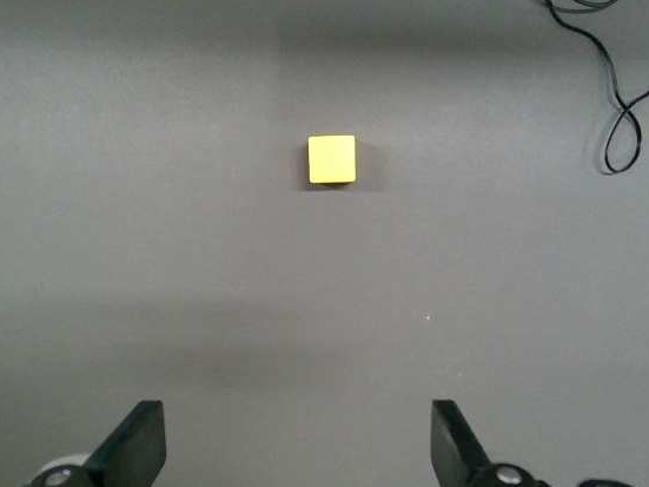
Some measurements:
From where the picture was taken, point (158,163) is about 55.4 cm away.
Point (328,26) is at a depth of 52.8 cm.
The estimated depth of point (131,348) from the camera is 58.6 cm.
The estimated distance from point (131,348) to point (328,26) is 46.7 cm.
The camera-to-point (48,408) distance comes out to 60.2 cm.
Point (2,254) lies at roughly 57.5 cm from the camera.
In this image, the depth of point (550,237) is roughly 55.1 cm.
